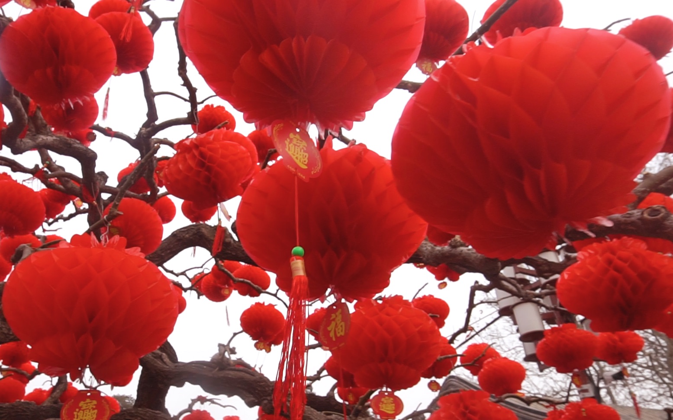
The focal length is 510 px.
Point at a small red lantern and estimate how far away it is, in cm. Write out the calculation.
Position in the image: (210, 167)
Opposite edges: (166, 186), (255, 148)
Apparent size = √((255 - 166)² + (186 - 148)²) = 97 px
Physical size ≈ 21.7 cm
Depth = focal length × physical size / apparent size = 510 × 21.7 / 97 = 114.1 cm
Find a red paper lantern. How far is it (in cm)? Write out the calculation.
Position in the image: (332, 224)
Opposite edges: (237, 217), (424, 230)
Apparent size = √((424 - 237)² + (230 - 217)²) = 187 px
Physical size ≈ 25.3 cm
Depth = focal length × physical size / apparent size = 510 × 25.3 / 187 = 69.0 cm
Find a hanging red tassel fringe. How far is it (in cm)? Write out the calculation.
Position in the image: (293, 345)
Opposite edges: (289, 417), (300, 246)
Apparent size = √((300 - 289)² + (417 - 246)²) = 171 px
Physical size ≈ 19.3 cm
Depth = focal length × physical size / apparent size = 510 × 19.3 / 171 = 57.6 cm
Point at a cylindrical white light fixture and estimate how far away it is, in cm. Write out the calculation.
Position in the image: (529, 322)
Opposite edges: (523, 302), (534, 341)
Apparent size = √((534 - 523)² + (341 - 302)²) = 41 px
Physical size ≈ 27.5 cm
Depth = focal length × physical size / apparent size = 510 × 27.5 / 41 = 342.1 cm
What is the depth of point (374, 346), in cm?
104.9
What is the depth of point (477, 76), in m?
0.564
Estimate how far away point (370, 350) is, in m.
1.051
